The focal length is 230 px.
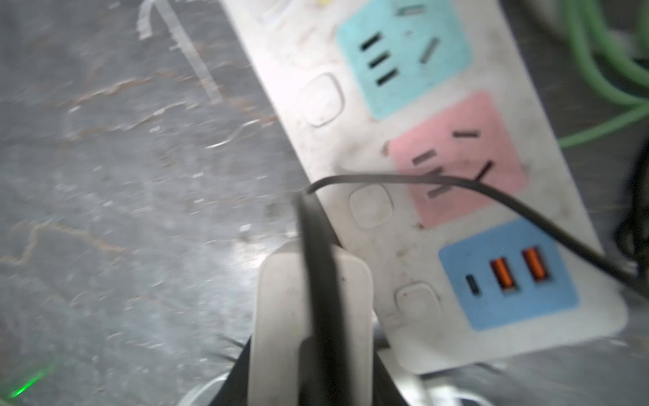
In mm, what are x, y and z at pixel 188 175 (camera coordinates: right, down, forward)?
(-74, -16, 138)

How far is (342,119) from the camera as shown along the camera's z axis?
4.34 inches

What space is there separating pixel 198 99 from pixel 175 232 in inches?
3.06

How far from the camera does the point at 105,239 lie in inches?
6.20

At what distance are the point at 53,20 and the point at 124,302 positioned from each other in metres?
0.175

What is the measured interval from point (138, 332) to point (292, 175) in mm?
159

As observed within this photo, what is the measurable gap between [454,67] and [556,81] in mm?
43

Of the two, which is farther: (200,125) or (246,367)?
(200,125)

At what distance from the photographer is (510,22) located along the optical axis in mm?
94

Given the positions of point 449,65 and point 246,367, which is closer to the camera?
point 246,367

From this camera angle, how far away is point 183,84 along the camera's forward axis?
0.129 m

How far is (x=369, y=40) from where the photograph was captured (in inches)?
3.96

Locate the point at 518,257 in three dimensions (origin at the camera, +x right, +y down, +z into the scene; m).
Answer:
(0.094, 0.023, 0.102)

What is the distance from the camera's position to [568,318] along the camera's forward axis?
0.343ft

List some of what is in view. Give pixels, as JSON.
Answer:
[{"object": "white plug", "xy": [277, 298]}]

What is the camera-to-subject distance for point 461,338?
0.116 metres

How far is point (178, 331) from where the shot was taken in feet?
0.517

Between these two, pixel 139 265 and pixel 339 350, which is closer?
pixel 339 350
